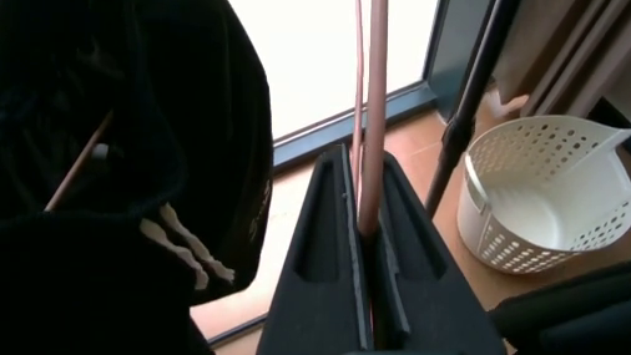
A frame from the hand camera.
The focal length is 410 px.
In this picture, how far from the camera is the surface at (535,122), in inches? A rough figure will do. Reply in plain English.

The distance from the camera to the surface at (535,122) is 42 inches.

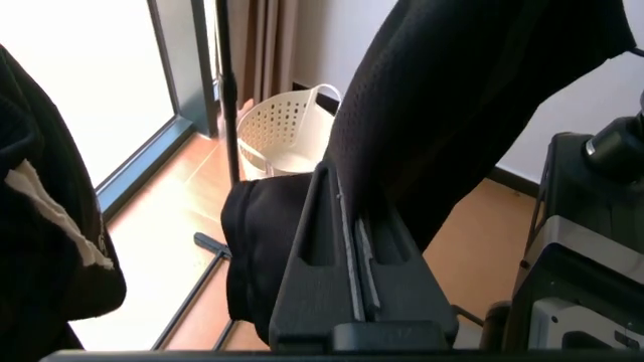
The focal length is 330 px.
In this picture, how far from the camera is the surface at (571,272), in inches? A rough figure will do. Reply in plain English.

The distance from the camera to the surface at (571,272) is 17 inches.

